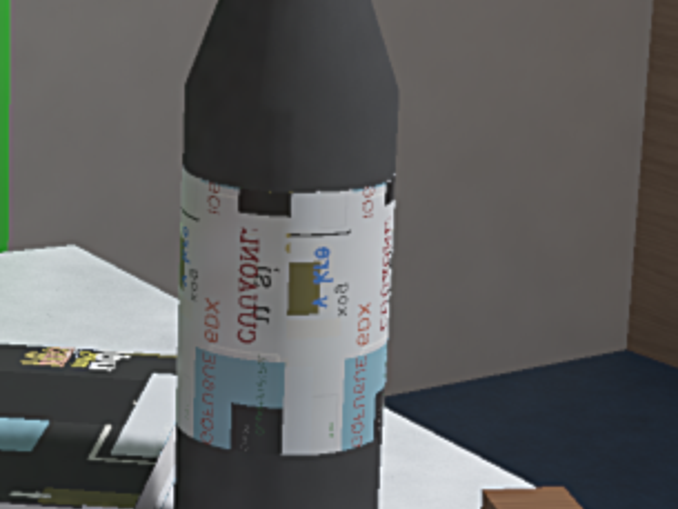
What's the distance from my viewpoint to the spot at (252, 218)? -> 74 cm.
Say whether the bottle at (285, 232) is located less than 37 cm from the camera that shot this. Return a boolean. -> False
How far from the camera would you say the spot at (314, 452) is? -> 76 cm.
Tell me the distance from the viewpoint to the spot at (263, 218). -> 74 cm.
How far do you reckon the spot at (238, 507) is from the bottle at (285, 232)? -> 8 cm.
